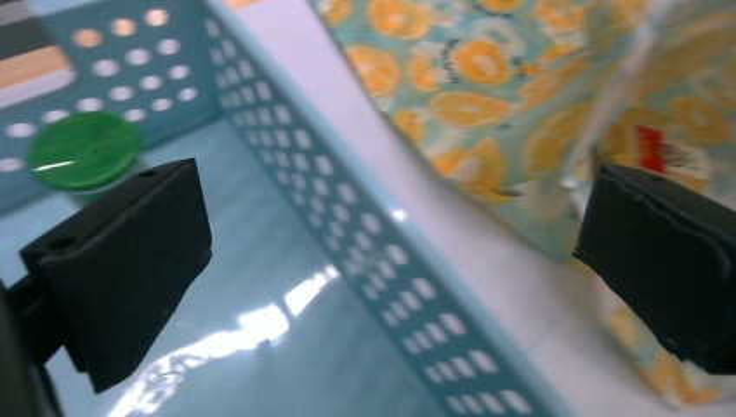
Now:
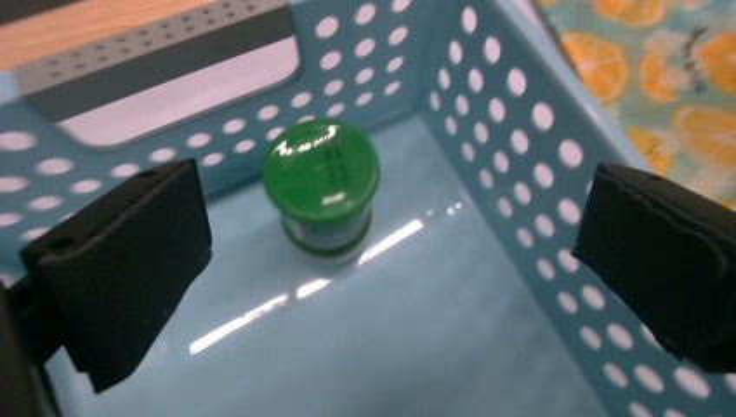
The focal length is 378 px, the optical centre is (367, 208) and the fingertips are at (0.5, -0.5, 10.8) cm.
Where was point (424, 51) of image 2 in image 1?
[201, 60]
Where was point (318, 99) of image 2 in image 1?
[109, 105]
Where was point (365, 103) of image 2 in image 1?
[166, 108]
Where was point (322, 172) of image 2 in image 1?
[86, 151]
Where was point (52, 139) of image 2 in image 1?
out of view
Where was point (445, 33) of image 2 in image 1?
[204, 43]
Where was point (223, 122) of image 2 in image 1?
[4, 126]
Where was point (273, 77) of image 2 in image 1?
[49, 83]
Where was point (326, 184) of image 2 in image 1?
[89, 159]
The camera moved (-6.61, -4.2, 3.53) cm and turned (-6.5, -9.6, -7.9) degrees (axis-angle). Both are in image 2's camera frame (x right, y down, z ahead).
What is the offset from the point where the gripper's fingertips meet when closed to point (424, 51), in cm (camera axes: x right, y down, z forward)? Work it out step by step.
In image 1: (201, 60)
Lens distortion: small
Without the rotation = (201, 60) rotated by (6.5, 9.6, 7.9) degrees = (289, 0)
Disparity in x = 289 - 424 = -135 px
Pixels from centre = 289 - 367 = -78 px
Depth = (focal length * move right - pixels from centre * move ahead) / disparity = (378 * (-6.61) - (-78) * 3.53) / (-135) = (-2498.58 - (-275.34)) / (-135) = -2223.24 / (-135) = 16.5 cm
Right of the camera = (x - centre x) * depth / focal length = (424 - 367) * 16.5 / 378 = 2.5 cm
Down from the camera = (y - centre y) * depth / focal length = (51 - 208) * 16.5 / 378 = -6.9 cm
Offset = (right, down, depth) - fingertips = (2.5, -6.9, 16.5) - (0.5, -0.5, 10.8) = (2.0, -6.4, 5.7) cm
Between the fingers? no
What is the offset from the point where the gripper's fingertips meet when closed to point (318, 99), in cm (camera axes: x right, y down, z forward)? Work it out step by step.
In image 1: (109, 105)
Lens distortion: small
Without the rotation = (109, 105) rotated by (6.5, 9.6, 7.9) degrees = (203, 40)
Disparity in x = 203 - 318 = -115 px
Pixels from centre = 203 - 367 = -164 px
Depth = (focal length * move right - pixels from centre * move ahead) / disparity = (378 * (-6.61) - (-164) * 3.53) / (-115) = (-2498.58 - (-578.92)) / (-115) = -1919.66 / (-115) = 16.7 cm
Right of the camera = (x - centre x) * depth / focal length = (318 - 367) * 16.7 / 378 = -2.2 cm
Down from the camera = (y - centre y) * depth / focal length = (99 - 208) * 16.7 / 378 = -4.8 cm
Offset = (right, down, depth) - fingertips = (-2.2, -4.8, 16.7) - (0.5, -0.5, 10.8) = (-2.7, -4.3, 5.9) cm
Between the fingers? no
